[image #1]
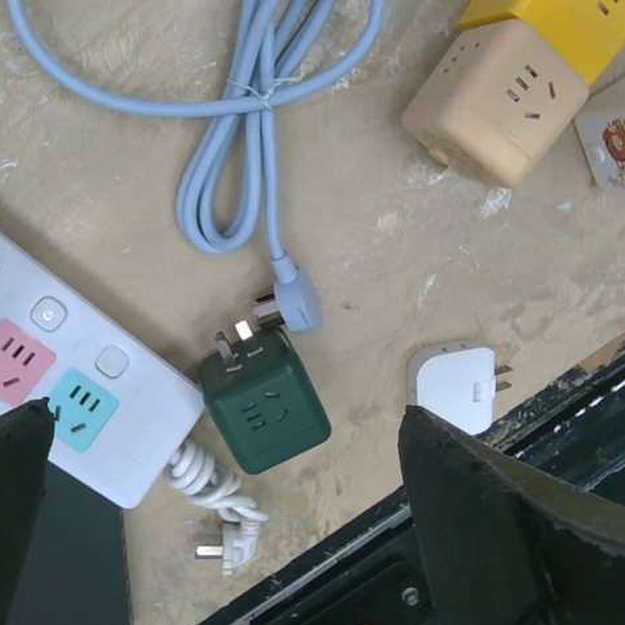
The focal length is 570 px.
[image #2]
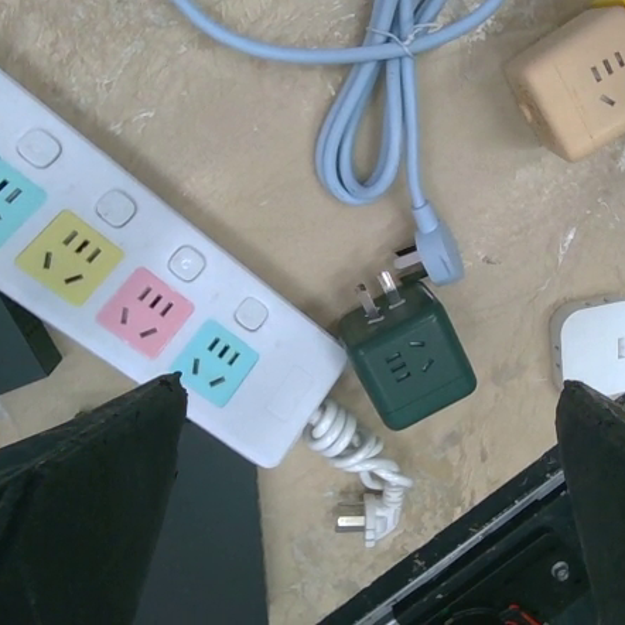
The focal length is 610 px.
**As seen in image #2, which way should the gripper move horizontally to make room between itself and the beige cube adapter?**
Left.

